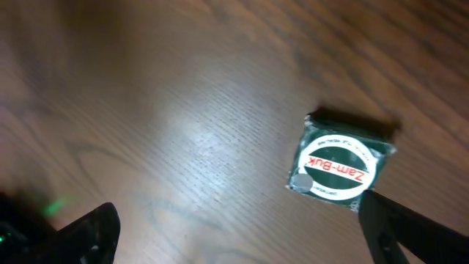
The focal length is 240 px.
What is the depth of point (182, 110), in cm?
23.5
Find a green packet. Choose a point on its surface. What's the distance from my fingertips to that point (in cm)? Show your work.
Where the fingertips would meet: at (231, 218), depth: about 9.5 cm
Green packet: at (344, 150), depth: about 17.8 cm
Forward = object depth - fingertip depth = 17.8 - 9.5 = 8.3 cm
Right of the fingertips: about 8.5 cm
Down from the fingertips: about -2.0 cm
Distance = sqrt(forward^2 + right^2 + down^2) = sqrt(8.3^2 + 8.5^2 + (-2.0)^2) = 12.0 cm
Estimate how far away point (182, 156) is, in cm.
25.0
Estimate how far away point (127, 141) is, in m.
0.27
